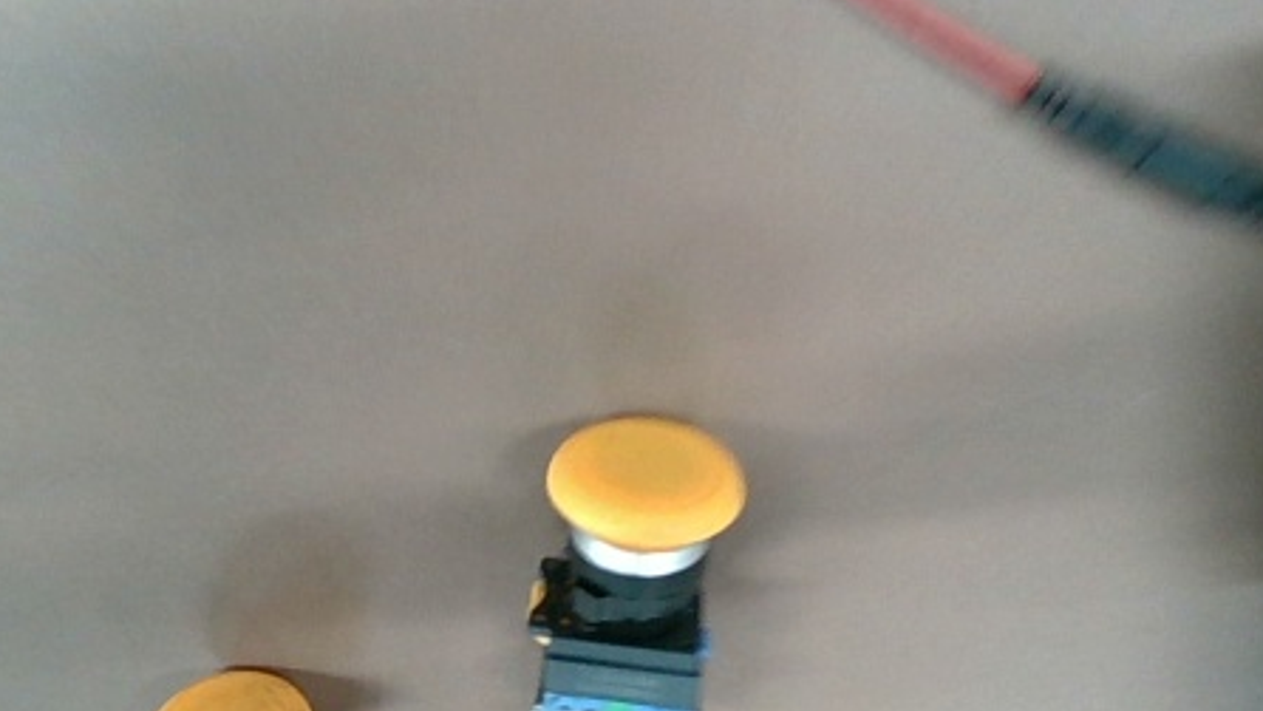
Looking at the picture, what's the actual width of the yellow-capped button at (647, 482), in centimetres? Approx. 3.9 centimetres.
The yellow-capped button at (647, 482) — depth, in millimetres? Approx. 217 millimetres.
